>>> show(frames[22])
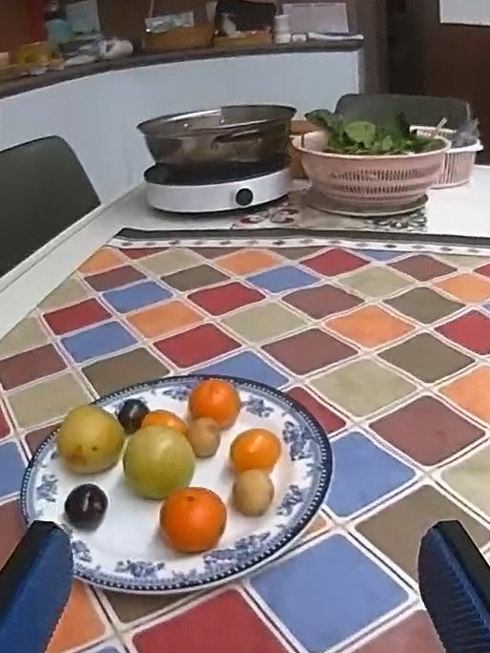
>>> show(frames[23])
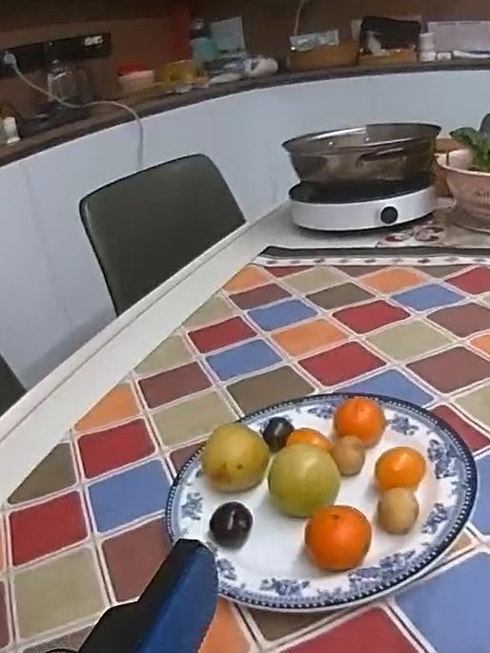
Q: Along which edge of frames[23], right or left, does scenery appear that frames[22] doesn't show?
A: left
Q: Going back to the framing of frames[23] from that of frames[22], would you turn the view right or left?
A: left
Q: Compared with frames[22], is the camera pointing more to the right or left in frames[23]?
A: left
